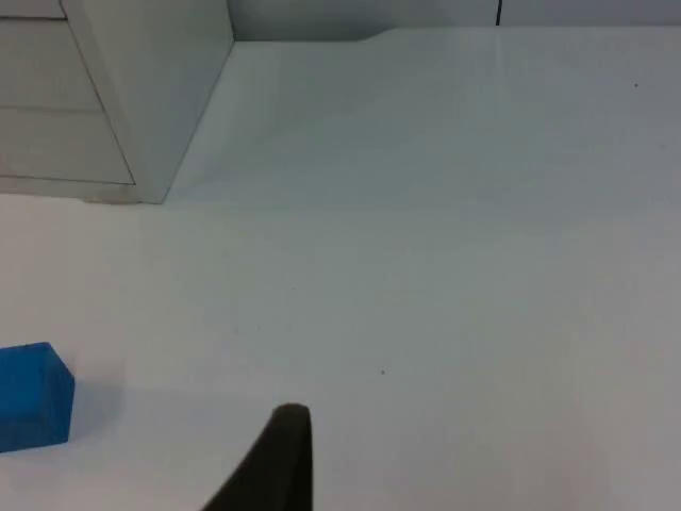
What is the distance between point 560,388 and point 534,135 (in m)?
0.268

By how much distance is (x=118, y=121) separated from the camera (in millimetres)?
507

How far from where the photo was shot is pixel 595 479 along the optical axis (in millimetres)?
401

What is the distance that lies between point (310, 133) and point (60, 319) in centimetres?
28.4

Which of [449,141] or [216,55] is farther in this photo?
[216,55]

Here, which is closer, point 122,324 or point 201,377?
point 201,377

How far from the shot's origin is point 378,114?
645 mm

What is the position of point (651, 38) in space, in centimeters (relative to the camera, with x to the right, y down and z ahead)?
(33.3, -25.2, 69.9)

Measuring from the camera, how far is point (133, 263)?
1.759 ft

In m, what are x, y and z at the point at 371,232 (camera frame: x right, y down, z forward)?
(0.027, -0.035, 0.543)

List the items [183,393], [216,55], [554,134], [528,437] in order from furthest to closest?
[216,55], [554,134], [183,393], [528,437]

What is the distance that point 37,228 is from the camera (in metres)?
0.569

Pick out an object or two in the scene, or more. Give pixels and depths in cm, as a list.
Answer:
- block (31, 396): 40.7 cm

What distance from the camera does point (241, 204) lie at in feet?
1.882

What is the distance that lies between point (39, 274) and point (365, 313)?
270mm

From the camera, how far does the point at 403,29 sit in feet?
2.419

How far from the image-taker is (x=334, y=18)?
732 mm

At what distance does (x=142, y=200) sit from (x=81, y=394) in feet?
0.623
